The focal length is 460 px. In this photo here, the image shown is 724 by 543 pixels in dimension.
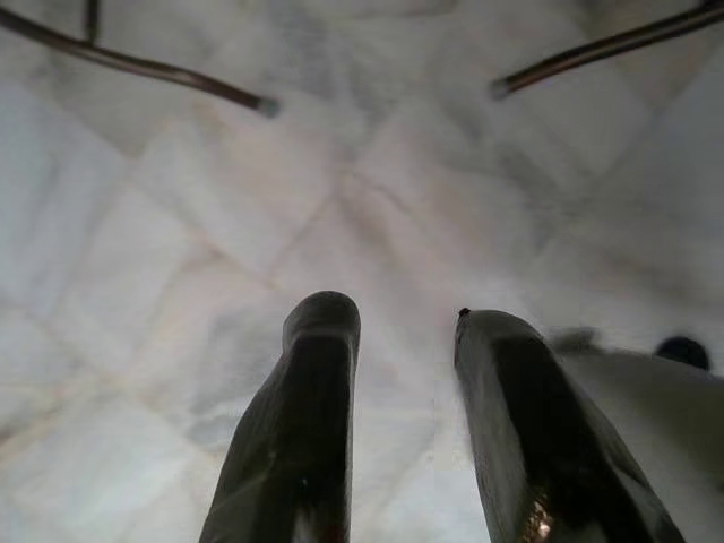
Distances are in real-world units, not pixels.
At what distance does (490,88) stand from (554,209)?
189 millimetres

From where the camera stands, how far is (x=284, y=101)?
2.177 ft

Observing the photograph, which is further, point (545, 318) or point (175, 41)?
point (175, 41)

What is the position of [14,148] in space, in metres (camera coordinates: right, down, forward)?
(-0.615, -0.212, 0.801)

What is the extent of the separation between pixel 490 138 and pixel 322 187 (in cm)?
23.7

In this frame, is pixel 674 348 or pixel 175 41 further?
pixel 175 41

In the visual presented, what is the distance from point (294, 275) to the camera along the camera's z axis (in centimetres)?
64.1

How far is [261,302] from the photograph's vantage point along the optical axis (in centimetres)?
64.5

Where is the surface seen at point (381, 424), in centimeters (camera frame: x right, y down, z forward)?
(2.1, 20.8, 61.8)

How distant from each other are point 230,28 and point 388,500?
743 mm

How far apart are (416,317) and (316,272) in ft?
0.49

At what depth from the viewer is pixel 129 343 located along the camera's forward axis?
677mm

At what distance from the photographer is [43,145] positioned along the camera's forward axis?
0.80 metres

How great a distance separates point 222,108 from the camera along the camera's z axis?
27.40 inches

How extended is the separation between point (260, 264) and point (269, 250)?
0.076ft

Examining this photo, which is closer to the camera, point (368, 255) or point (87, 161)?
point (368, 255)

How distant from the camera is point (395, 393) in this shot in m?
0.62

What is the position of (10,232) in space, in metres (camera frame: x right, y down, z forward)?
(-0.606, -0.064, 0.781)

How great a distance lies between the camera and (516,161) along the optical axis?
0.62m

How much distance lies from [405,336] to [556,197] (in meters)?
0.27

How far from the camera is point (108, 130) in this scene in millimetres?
773
